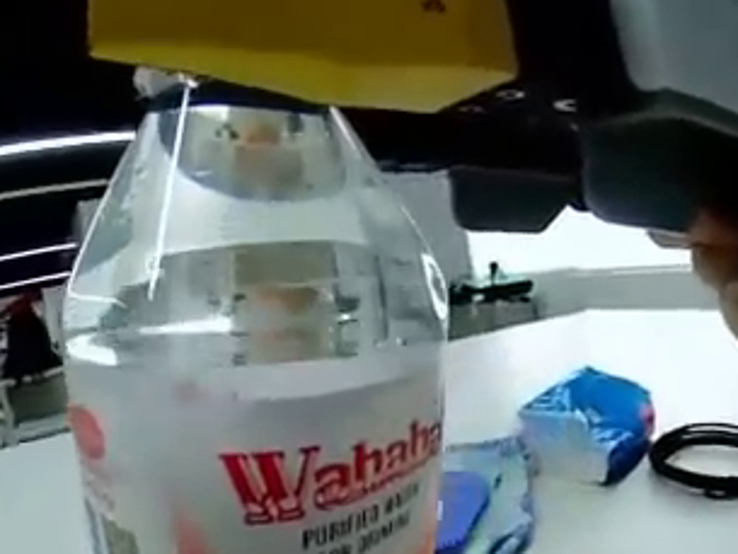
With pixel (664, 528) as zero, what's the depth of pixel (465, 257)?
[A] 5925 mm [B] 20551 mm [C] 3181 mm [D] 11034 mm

C

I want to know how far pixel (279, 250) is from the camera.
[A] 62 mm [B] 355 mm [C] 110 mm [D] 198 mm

A

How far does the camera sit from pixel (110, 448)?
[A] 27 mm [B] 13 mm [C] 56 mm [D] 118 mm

C

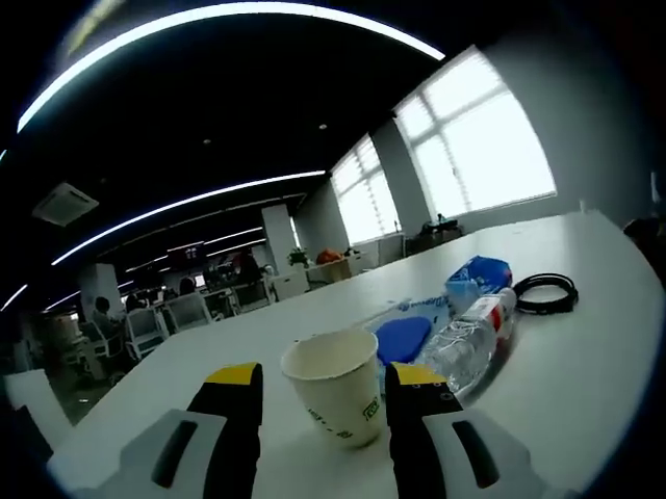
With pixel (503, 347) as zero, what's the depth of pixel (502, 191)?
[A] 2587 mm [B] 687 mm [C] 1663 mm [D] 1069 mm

C

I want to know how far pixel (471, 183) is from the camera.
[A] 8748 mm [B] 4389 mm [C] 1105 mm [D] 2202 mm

D

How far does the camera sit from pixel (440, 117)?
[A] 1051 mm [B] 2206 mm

B

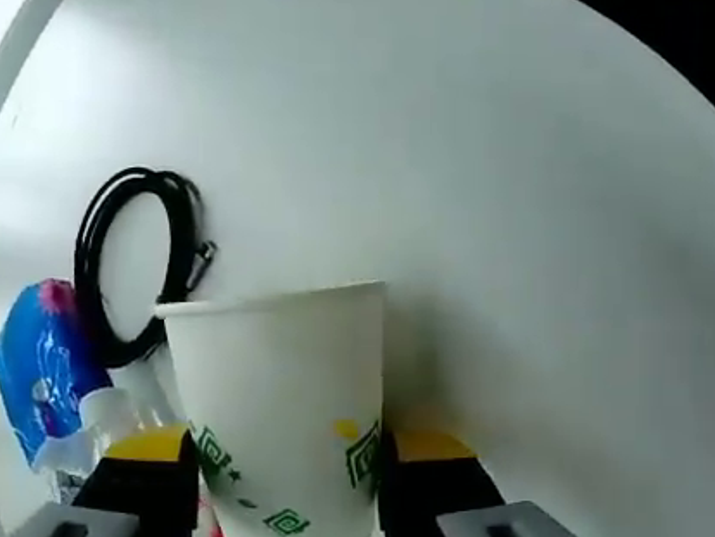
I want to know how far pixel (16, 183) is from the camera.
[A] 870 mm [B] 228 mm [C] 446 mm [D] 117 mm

C

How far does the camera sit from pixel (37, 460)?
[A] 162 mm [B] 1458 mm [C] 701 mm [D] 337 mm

A

